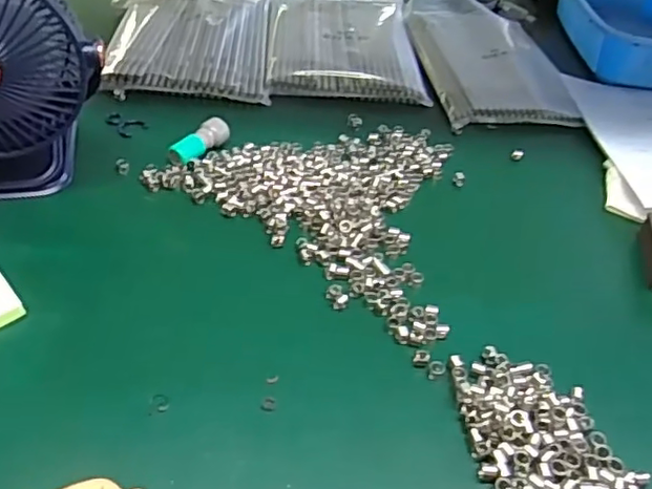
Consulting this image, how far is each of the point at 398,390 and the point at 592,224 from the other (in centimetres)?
29.1

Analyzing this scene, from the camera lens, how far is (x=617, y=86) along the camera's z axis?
82.9 cm

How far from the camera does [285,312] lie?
1.509 feet

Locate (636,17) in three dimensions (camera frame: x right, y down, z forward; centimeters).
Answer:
(49.7, -36.4, 97.1)

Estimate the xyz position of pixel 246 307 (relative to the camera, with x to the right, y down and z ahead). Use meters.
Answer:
(-0.056, 0.045, 0.460)

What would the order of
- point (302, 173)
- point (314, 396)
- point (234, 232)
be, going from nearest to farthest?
point (314, 396) < point (234, 232) < point (302, 173)

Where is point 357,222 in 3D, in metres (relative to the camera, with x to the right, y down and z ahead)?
(0.027, -0.018, 0.529)

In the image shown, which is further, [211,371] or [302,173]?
[302,173]

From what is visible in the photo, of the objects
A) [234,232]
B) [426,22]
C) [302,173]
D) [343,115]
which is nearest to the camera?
[234,232]

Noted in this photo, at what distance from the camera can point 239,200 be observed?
0.549 metres

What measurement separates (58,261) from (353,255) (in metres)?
0.219

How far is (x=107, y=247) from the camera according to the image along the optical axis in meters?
0.500

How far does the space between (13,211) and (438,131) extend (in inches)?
16.37

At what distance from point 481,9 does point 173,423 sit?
76.8cm

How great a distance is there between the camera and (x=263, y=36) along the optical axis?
2.573ft

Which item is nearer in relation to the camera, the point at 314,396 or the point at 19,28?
the point at 314,396

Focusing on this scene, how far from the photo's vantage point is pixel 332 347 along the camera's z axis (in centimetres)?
44.3

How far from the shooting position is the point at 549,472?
1.216ft

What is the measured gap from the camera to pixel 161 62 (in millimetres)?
702

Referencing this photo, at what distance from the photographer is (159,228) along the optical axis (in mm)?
525

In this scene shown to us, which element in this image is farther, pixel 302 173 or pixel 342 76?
pixel 342 76

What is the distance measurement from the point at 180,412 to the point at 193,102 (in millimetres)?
380

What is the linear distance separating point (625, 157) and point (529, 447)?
404mm
